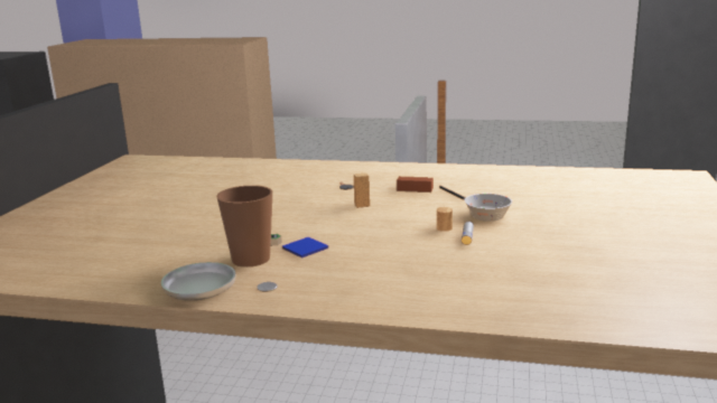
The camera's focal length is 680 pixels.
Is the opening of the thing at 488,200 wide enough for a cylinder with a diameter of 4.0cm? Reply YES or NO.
YES

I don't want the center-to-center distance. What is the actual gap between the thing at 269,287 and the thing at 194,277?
2.8cm

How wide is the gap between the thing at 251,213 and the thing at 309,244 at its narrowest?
2.3cm

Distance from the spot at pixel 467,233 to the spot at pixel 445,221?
5.1cm

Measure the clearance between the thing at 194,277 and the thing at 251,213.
2.4cm

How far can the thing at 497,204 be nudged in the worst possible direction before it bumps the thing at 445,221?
3.7cm

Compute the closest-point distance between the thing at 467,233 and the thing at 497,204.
3.7cm

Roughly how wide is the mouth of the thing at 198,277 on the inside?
8.2cm

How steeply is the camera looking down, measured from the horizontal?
19°

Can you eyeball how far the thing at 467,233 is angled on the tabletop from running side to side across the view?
79°

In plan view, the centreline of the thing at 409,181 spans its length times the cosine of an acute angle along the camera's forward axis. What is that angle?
75°

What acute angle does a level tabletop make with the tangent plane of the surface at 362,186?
89°

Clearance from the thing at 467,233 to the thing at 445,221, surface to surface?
1.7cm

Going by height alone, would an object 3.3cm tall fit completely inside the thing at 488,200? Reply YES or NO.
NO

